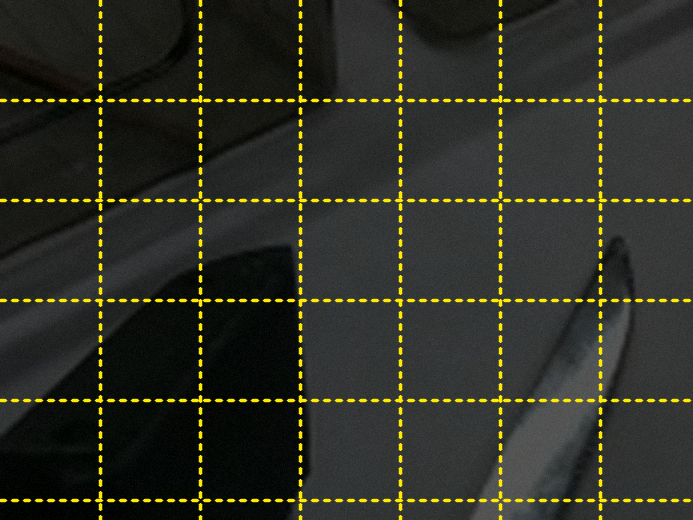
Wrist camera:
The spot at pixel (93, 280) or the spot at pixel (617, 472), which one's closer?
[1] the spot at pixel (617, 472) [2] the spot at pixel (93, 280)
1
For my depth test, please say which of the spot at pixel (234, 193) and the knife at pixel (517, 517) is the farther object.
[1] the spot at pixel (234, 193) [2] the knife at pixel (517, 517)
1
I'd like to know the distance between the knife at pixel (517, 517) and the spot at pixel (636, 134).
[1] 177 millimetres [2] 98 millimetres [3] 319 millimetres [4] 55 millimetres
2
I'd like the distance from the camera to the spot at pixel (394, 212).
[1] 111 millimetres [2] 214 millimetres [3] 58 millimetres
2
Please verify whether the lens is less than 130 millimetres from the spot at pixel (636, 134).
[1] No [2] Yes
1
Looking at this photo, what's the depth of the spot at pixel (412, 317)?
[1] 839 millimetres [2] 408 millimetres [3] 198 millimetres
3
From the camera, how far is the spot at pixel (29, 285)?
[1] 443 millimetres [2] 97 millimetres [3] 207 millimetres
3
